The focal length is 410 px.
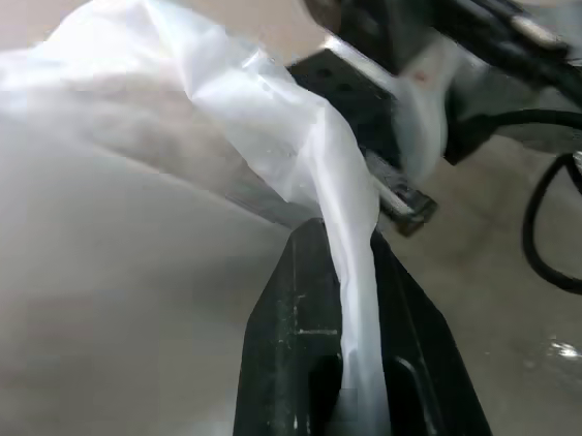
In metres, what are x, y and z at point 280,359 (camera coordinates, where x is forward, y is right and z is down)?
(0.058, -0.001, 0.020)

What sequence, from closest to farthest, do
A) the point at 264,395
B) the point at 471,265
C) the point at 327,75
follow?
the point at 264,395, the point at 327,75, the point at 471,265

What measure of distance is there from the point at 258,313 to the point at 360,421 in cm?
2.2

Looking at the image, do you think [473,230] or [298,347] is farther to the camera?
[473,230]

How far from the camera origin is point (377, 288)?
2.56 inches

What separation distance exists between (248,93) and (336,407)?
0.06 metres

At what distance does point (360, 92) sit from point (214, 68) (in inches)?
2.75

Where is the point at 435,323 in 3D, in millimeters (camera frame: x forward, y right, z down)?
(64, 23, 17)

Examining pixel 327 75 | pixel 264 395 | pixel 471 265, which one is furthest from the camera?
pixel 471 265

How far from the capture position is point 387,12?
0.10 metres

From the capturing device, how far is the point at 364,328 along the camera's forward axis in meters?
0.06

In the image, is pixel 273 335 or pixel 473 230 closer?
pixel 273 335

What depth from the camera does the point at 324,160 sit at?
0.233ft

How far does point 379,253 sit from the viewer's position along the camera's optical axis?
6.9cm

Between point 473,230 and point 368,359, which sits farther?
point 473,230

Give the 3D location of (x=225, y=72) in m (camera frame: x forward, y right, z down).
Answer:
(0.087, -0.014, -0.031)

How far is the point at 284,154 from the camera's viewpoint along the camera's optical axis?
8.8 cm

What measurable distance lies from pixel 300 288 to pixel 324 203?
0.60 inches

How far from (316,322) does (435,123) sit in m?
0.10

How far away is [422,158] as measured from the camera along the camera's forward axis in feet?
0.48

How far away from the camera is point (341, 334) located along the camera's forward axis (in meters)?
0.06

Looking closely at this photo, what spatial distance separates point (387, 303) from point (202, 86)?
5.9 cm

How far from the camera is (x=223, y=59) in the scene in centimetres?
8.8
